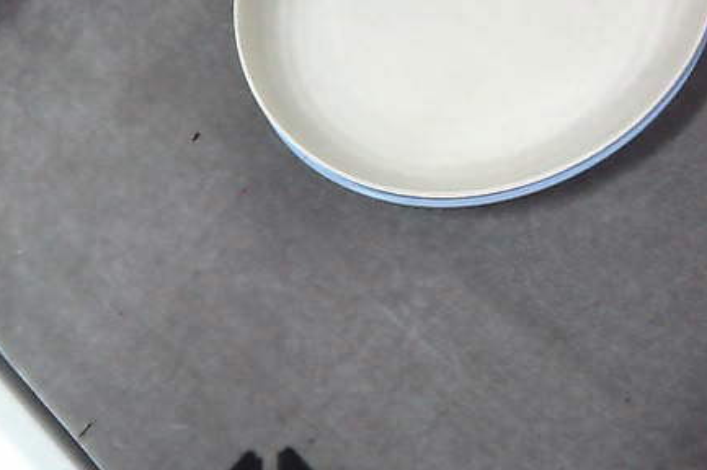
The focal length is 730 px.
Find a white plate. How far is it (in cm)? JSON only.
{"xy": [480, 41], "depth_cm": 33.2}
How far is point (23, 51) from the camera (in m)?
0.43
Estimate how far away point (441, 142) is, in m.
0.33
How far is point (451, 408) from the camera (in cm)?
30.4
